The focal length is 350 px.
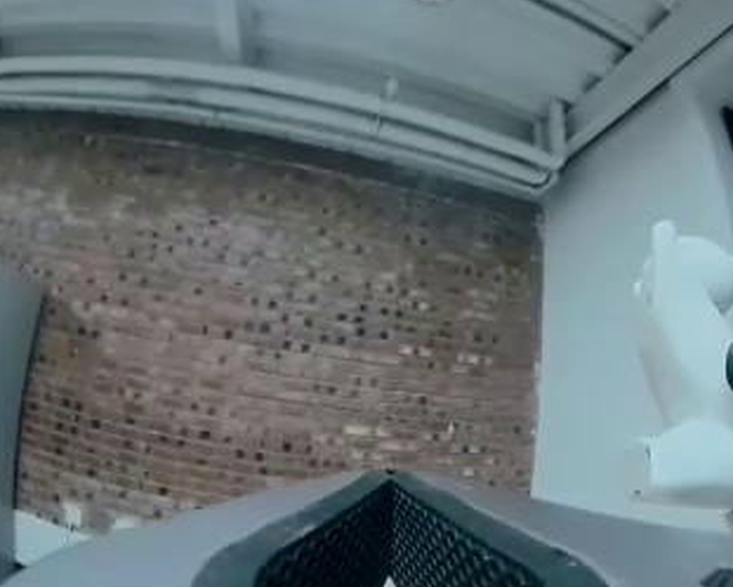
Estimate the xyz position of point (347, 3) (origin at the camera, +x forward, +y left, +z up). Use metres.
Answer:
(1.298, 0.094, 1.265)

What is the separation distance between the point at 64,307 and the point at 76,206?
510 mm

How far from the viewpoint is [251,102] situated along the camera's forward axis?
1.48 m

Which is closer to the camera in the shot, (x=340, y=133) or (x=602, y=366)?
(x=602, y=366)

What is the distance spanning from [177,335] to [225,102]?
108.5 centimetres

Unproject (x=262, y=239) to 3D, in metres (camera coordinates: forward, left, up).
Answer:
(1.644, 0.492, 0.258)

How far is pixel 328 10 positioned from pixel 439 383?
5.946ft

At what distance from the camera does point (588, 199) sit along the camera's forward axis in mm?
1621

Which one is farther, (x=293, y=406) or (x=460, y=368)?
(x=460, y=368)

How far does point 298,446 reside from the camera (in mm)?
1475

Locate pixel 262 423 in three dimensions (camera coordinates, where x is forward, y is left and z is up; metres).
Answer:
(1.467, 0.454, -0.563)

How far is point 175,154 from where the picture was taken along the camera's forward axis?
1642mm

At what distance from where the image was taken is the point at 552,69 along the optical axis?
1.43 meters

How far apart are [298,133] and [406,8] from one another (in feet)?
2.58

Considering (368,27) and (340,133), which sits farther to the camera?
(340,133)

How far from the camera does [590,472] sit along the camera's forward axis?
128.8 centimetres

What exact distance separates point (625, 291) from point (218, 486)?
6.400 feet

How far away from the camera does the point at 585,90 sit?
149.2cm

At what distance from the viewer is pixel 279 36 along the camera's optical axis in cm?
150.4

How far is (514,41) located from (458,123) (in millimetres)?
478

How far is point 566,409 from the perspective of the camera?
60.24 inches
